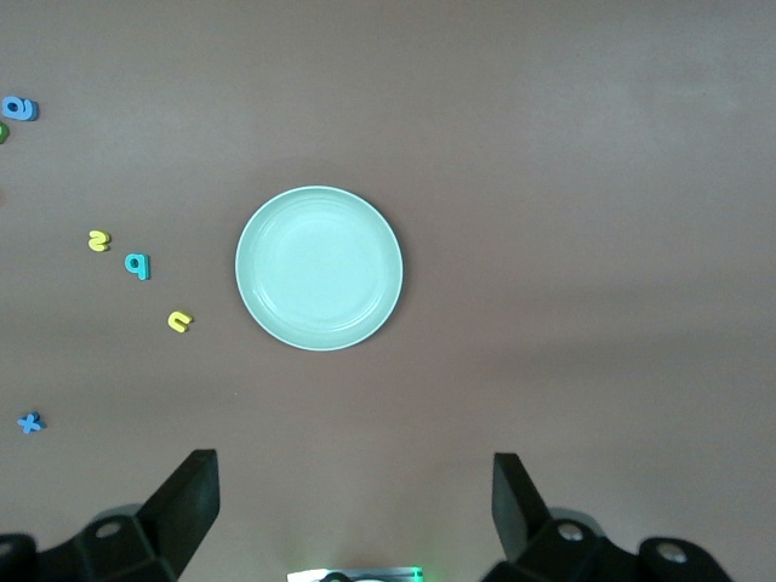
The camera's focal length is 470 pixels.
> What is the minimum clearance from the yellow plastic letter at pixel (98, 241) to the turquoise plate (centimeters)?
16.2 centimetres
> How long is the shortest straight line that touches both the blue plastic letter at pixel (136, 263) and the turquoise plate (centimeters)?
11.5 centimetres
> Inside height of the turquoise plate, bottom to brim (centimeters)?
1.6 centimetres
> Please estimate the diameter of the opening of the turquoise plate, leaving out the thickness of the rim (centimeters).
18.7 centimetres
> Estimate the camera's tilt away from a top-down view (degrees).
12 degrees
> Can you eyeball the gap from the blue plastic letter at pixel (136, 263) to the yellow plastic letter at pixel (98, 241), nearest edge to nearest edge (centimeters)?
2.5 centimetres
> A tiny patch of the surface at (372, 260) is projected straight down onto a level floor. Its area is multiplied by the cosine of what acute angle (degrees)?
7 degrees
